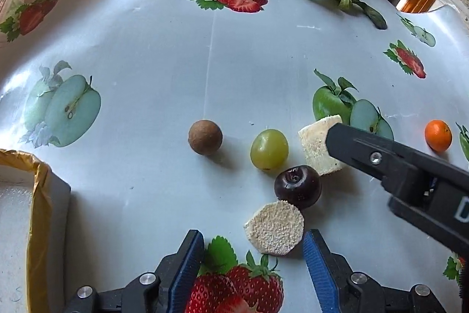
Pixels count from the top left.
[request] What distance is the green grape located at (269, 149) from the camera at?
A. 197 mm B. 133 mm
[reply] B.
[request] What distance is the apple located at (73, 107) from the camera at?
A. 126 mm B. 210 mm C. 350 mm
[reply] A.
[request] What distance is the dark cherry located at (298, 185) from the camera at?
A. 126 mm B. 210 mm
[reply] A.
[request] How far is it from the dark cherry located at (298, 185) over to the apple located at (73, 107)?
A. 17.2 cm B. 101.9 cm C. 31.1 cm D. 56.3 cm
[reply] A.
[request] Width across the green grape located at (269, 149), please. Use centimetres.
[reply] 2.3 cm
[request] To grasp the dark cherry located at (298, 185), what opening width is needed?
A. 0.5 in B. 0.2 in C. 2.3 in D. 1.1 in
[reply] D.
